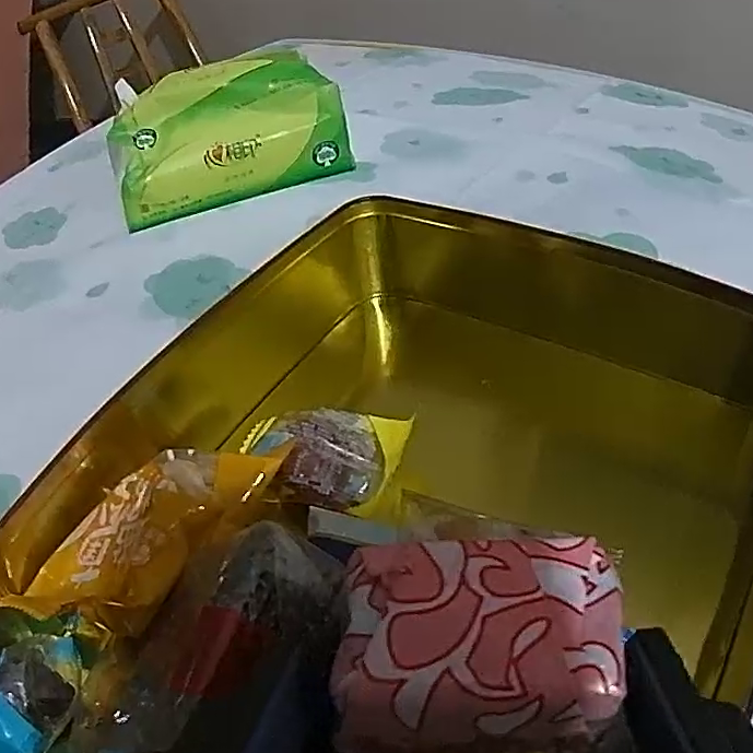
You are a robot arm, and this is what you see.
<question>Tell me the width of the soft pink-wrapped snack in the real world. In mm, please. A rough figure will do.</question>
<answer>The soft pink-wrapped snack: about 45 mm.</answer>
<question>When you look at this photo, can you tell me which of the two, the green pack or the soft pink-wrapped snack, is positioned farther away from the camera that took it?</question>
<answer>The green pack is further away.</answer>
<question>Tell me the distance between the green pack near (245, 126) and the soft pink-wrapped snack near (493, 644). In mm, please. A rough figure will do.</question>
<answer>Around 321 mm, point to point.</answer>
